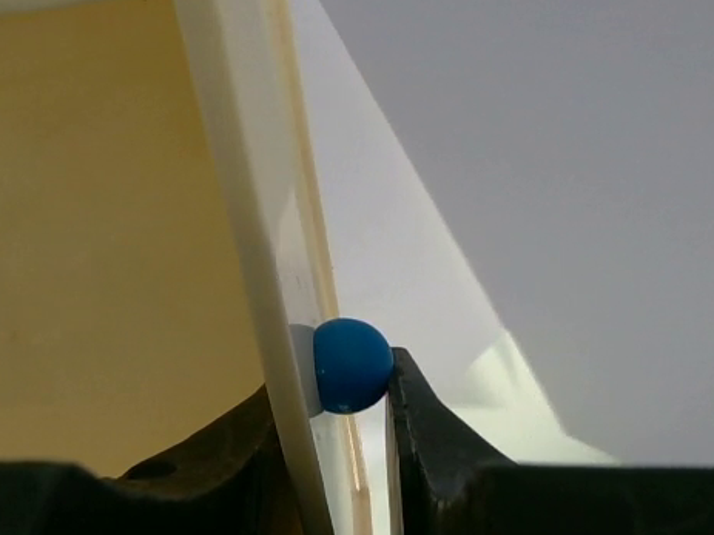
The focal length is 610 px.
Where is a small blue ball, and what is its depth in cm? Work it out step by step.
Location: (353, 355)
Opposite edges: (350, 319), (357, 411)
Span in the image = √((357 − 350)² + (411 − 319)²) = 92 px
Real span ≈ 1.9 cm
Depth = focal length × real span ÷ span in the image = 610 × 1.9 ÷ 92 = 12.6 cm
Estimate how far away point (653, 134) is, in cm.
44.2
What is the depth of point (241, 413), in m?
0.095
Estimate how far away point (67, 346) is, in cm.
17.9
